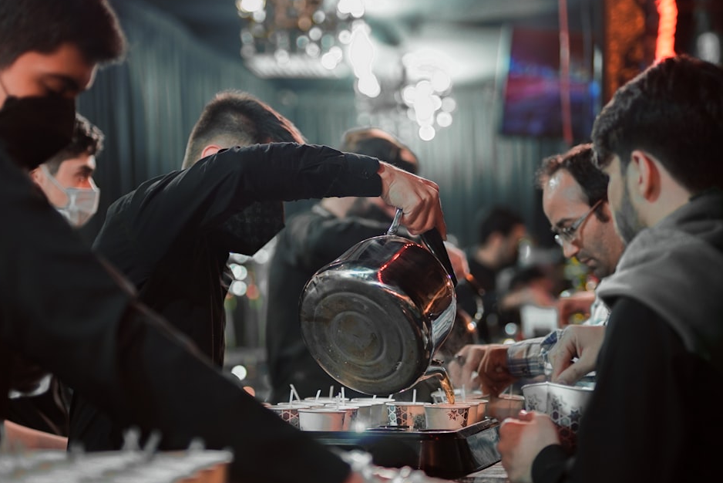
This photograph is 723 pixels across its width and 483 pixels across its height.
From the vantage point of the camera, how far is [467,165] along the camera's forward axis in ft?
43.2

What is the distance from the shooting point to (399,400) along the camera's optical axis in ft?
7.41

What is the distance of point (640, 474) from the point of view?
1211 mm

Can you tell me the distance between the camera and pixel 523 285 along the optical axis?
266 inches

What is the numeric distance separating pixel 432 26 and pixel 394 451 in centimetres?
808

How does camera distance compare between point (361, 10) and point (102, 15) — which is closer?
point (102, 15)

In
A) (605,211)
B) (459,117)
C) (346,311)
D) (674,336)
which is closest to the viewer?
(674,336)

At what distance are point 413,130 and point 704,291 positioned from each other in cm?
1025

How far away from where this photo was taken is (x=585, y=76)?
6892 millimetres

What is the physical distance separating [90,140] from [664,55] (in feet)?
9.48

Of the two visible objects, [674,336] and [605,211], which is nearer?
[674,336]

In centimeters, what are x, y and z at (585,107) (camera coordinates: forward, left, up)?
(674, -178, 106)

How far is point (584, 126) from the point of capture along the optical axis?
7.09 m

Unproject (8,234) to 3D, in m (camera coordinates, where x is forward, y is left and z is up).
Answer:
(1.07, 0.45, 0.01)

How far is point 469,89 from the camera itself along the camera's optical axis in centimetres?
1299

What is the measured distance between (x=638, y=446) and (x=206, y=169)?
40.7 inches

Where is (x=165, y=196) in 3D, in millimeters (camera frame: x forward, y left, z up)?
(1803, 419, 96)

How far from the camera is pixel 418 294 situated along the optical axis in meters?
1.77

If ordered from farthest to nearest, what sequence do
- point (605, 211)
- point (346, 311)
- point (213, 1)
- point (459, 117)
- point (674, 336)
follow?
point (459, 117), point (213, 1), point (605, 211), point (346, 311), point (674, 336)

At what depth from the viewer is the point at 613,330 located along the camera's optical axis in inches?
50.0

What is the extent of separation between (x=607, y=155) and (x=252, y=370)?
23.4 feet

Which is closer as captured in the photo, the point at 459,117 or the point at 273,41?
the point at 273,41

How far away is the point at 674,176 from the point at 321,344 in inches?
31.9
